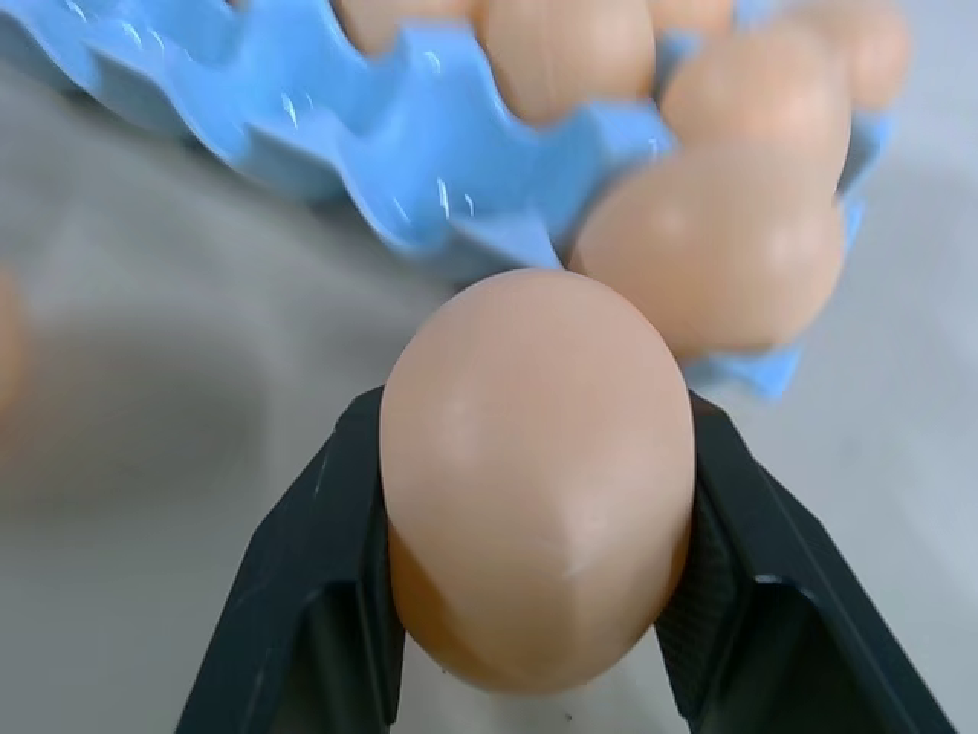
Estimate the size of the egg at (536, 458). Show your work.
True span ≈ 4.7 cm
Opposite edges: (536, 271), (536, 691)
Apparent span = 691 - 271 = 420 px
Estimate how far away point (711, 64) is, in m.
0.12
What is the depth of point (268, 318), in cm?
13.7
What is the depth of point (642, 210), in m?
0.09
